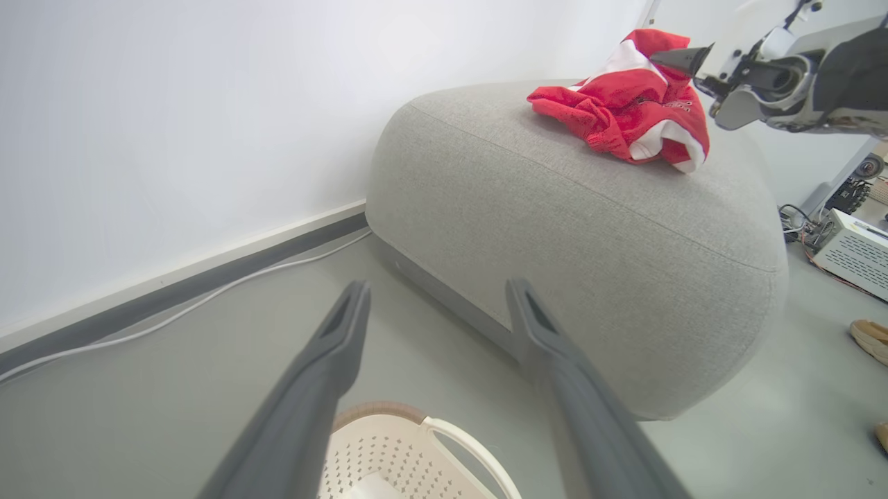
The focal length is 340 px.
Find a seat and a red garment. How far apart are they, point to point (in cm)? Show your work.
Seat: at (554, 229), depth ~ 39.1 cm
Red garment: at (625, 111), depth ~ 39.8 cm
Difference in the image plane ~ 16.8 cm
Depth difference = 39.8 - 39.1 = 0.7 cm
Straight-line distance = sqrt(difference in the image plane**2 + depth difference**2) = sqrt(16.8**2 + 0.7**2) = 16.8 cm
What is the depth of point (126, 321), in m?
0.484
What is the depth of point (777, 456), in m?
0.552
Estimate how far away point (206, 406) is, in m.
0.433
